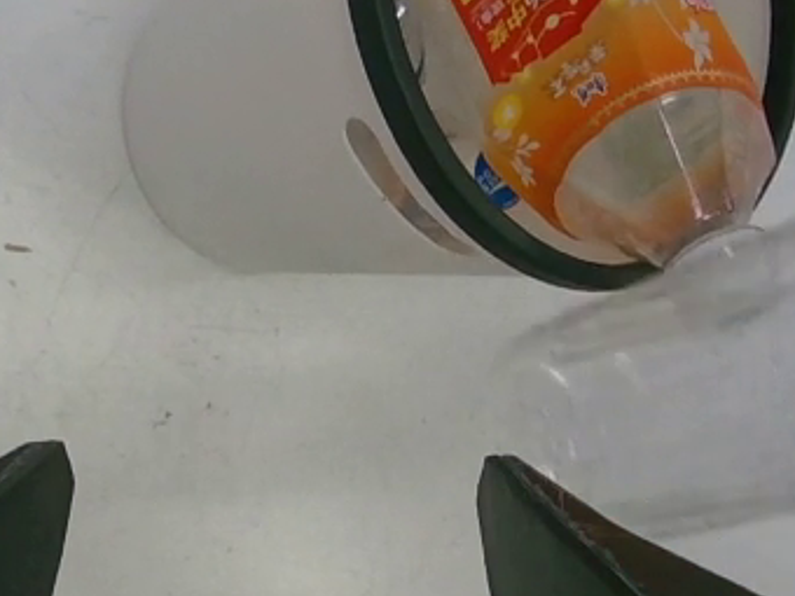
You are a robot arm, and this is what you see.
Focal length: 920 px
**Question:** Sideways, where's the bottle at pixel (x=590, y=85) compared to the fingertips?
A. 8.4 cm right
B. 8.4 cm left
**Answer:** A

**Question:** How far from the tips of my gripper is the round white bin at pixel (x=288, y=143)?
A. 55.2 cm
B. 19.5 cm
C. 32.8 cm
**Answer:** B

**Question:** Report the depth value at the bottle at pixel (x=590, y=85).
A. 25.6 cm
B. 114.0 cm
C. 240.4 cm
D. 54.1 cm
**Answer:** A

